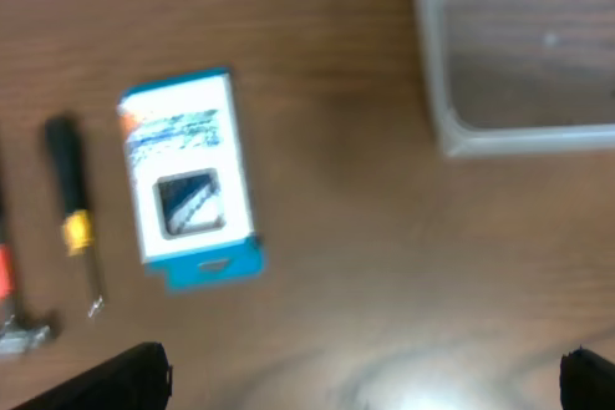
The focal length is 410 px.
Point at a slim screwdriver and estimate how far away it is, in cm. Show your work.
Position in the image: (62, 141)
Opposite edges: (58, 116), (95, 314)
Span in pixels = √((95 − 58)² + (314 − 116)²) = 201 px
True span ≈ 15.5 cm
Distance = focal length × true span ÷ span in pixels = 410 × 15.5 ÷ 201 = 31.6 cm
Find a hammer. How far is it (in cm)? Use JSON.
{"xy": [19, 335], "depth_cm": 29.7}
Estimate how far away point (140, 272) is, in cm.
30.7
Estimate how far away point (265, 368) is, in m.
0.30
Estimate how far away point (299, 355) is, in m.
0.30
